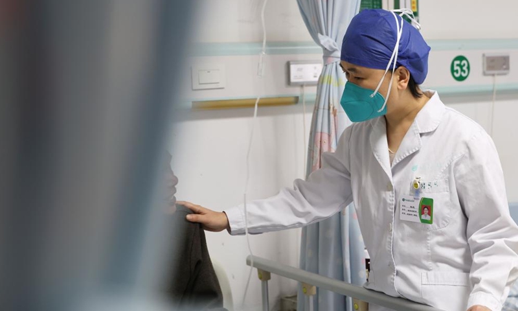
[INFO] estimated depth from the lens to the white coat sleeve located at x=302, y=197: 246 cm
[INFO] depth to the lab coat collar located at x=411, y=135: 227 cm
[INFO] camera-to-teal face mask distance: 227 cm
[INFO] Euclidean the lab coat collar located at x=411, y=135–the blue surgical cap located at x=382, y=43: 24 cm
